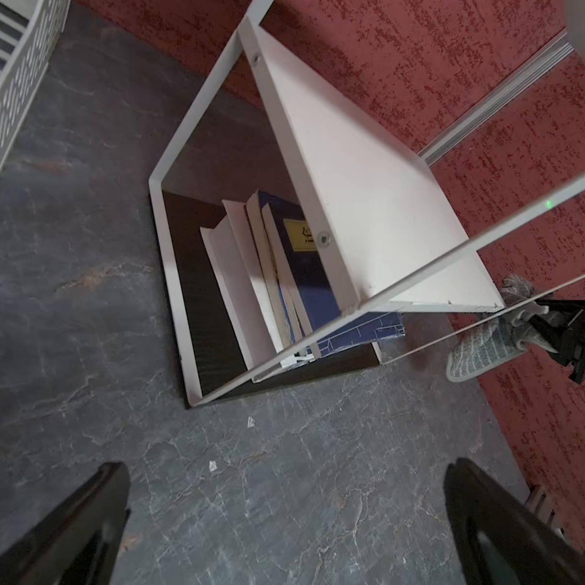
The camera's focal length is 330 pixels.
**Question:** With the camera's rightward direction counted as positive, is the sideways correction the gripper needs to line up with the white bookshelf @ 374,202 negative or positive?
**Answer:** Positive

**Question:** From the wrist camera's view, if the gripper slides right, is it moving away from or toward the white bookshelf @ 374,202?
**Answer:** Toward

